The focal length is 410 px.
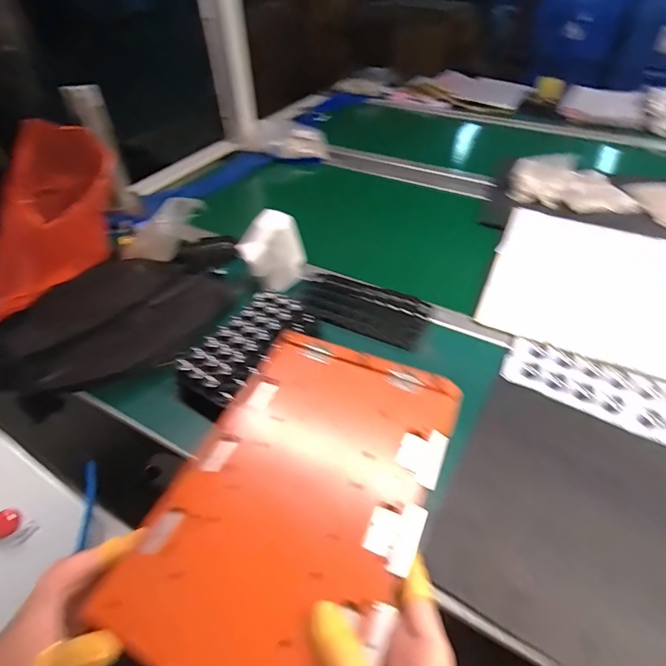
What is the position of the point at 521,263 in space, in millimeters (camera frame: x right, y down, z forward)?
(338, -126, 725)

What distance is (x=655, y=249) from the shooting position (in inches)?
28.90

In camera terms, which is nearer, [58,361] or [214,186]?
[58,361]

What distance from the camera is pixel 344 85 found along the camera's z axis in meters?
1.377

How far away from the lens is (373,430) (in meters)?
0.321

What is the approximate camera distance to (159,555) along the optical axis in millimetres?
279

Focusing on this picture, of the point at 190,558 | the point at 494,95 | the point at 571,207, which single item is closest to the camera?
the point at 190,558

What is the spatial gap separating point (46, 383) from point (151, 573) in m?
0.399

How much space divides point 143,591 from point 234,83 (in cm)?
114.6

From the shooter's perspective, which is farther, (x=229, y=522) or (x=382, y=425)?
(x=382, y=425)

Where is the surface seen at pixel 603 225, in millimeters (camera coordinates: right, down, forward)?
(527, -210, 780)

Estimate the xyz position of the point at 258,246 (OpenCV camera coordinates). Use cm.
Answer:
(-11.2, -13.3, 62.3)

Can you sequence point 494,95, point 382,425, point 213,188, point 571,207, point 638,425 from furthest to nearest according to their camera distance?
1. point 494,95
2. point 213,188
3. point 571,207
4. point 638,425
5. point 382,425

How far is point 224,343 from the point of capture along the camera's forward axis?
547 mm

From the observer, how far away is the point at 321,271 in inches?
28.17

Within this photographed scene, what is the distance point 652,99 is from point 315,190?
1.075 metres

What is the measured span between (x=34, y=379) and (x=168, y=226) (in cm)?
30.2

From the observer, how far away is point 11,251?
21.70 inches

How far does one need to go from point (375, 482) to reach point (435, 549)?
18.3cm

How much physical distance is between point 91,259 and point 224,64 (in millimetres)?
745

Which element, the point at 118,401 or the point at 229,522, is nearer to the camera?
the point at 229,522

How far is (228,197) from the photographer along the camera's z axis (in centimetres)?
100.4

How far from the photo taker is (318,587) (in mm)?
256
